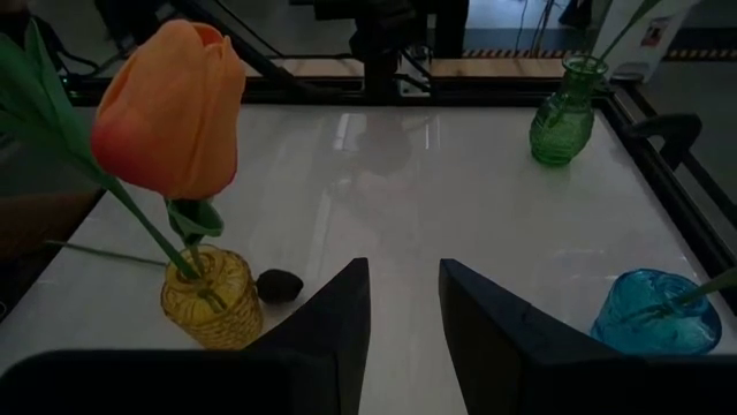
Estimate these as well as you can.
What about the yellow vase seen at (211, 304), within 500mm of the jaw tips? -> yes
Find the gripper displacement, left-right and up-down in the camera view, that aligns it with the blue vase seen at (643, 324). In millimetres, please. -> right by 189mm, then down by 120mm
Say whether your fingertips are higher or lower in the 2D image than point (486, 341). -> higher
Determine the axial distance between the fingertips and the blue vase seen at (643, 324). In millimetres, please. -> 130mm
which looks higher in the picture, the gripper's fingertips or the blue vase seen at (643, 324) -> the gripper's fingertips
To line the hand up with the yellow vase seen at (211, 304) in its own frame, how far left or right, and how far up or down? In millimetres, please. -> left by 134mm, then down by 114mm
